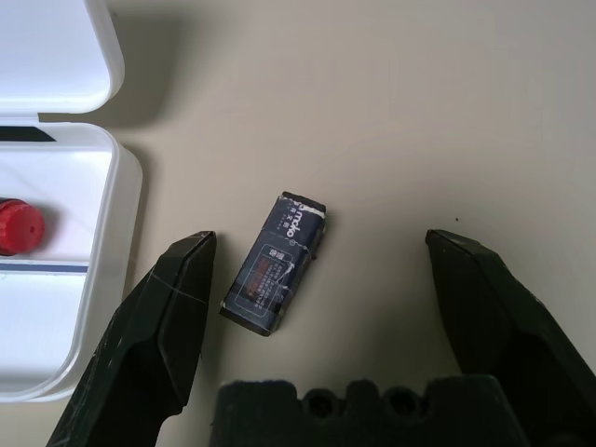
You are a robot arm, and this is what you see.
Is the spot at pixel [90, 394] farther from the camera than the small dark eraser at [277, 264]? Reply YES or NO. NO
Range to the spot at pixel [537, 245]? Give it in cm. About 11.8 centimeters.
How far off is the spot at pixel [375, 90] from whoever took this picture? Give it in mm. About 140 millimeters.
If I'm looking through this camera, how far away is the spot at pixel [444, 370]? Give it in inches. I'd estimate 4.3 inches.
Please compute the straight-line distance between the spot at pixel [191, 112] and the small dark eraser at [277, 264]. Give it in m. roughly 0.074 meters
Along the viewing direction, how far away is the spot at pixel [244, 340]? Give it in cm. Estimated at 11.3 centimeters.
